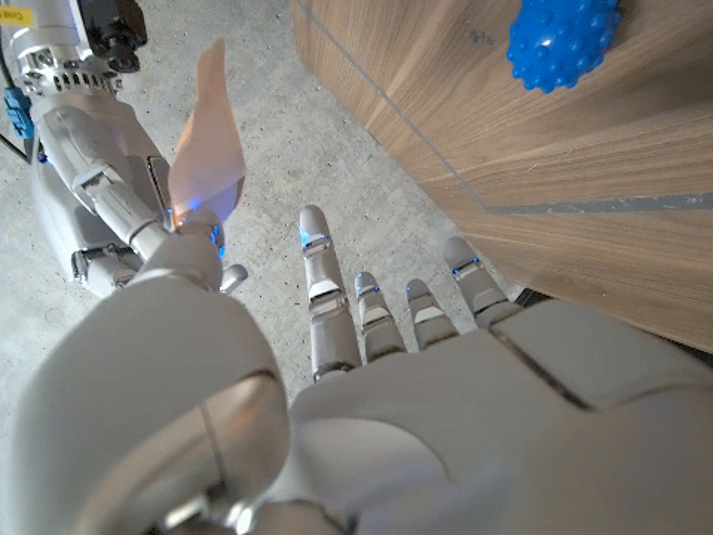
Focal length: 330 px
The spot at pixel (184, 97) — depth?
(A) 737 mm
(B) 367 mm
Answer: A
The spot at pixel (57, 135) — depth?
(A) 408 mm
(B) 106 mm
(C) 260 mm
(D) 166 mm
Answer: D
The spot at pixel (373, 271) — depth?
(A) 130 mm
(B) 448 mm
(C) 831 mm
(D) 241 mm
Answer: C
The spot at pixel (118, 158) — depth?
(A) 184 mm
(B) 375 mm
(C) 765 mm
Answer: A
The spot at pixel (455, 293) — depth?
(A) 108 mm
(B) 861 mm
(C) 431 mm
(D) 216 mm
Answer: B
The spot at pixel (623, 34) — depth?
(A) 441 mm
(B) 231 mm
Answer: B
How far away from the viewer does the spot at pixel (600, 229) sit?
(A) 799 mm
(B) 412 mm
Answer: B
